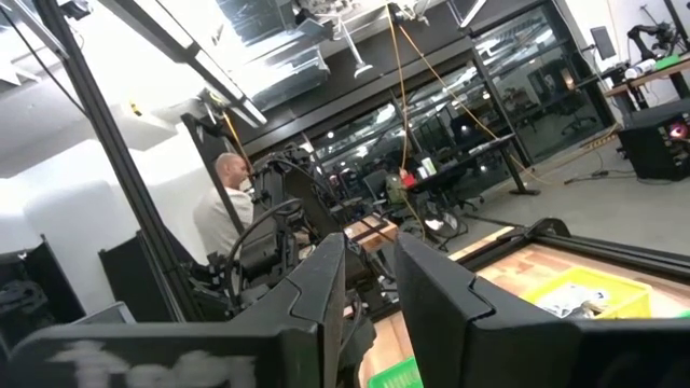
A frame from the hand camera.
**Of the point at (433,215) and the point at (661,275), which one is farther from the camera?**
the point at (433,215)

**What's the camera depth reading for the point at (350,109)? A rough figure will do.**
approximately 451 centimetres

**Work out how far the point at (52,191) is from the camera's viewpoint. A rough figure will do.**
approximately 340 centimetres

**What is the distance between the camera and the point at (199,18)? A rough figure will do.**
approximately 280 centimetres

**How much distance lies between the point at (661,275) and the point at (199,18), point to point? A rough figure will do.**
approximately 319 centimetres

